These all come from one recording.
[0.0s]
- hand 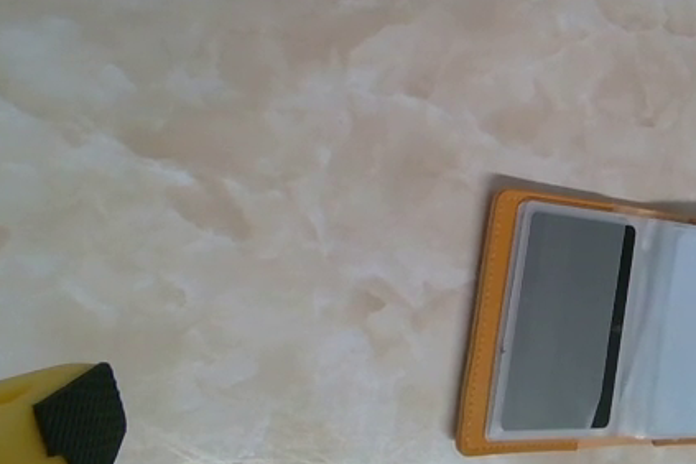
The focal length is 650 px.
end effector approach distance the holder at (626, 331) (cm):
14.5
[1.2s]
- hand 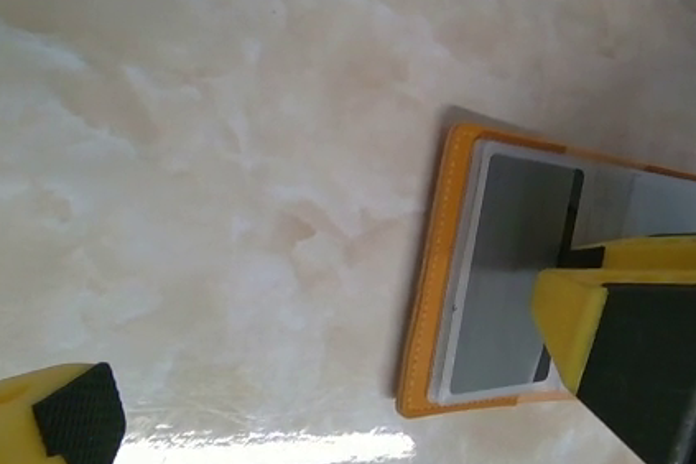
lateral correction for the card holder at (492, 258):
right
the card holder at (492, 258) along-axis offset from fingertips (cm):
12.7
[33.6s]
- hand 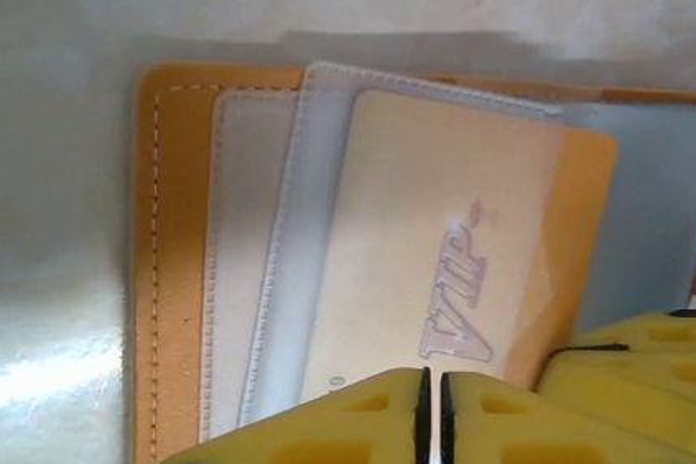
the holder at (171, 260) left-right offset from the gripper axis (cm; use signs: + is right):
-4.5
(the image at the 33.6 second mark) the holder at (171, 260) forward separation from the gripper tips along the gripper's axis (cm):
2.2
